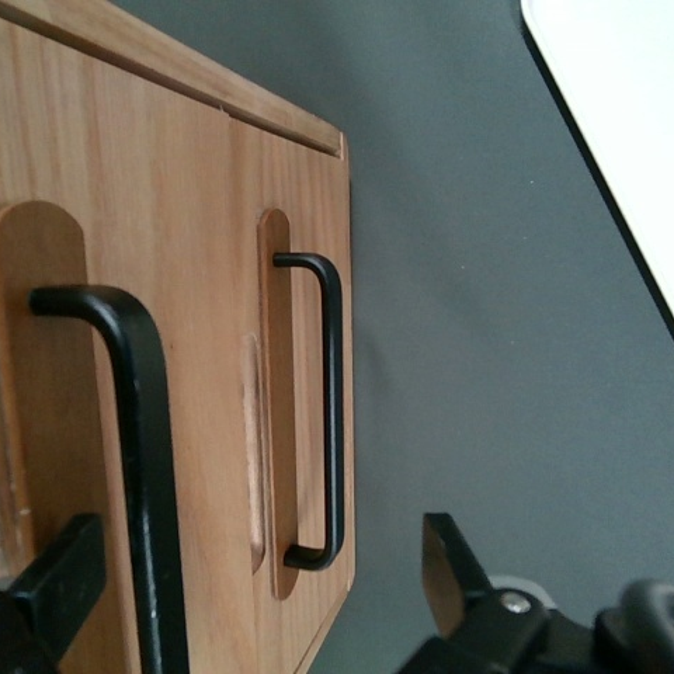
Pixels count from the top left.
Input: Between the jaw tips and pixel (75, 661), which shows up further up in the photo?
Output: The jaw tips.
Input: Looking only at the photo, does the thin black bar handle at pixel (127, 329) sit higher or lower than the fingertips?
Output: Higher.
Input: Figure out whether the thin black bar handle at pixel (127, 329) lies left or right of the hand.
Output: Left.
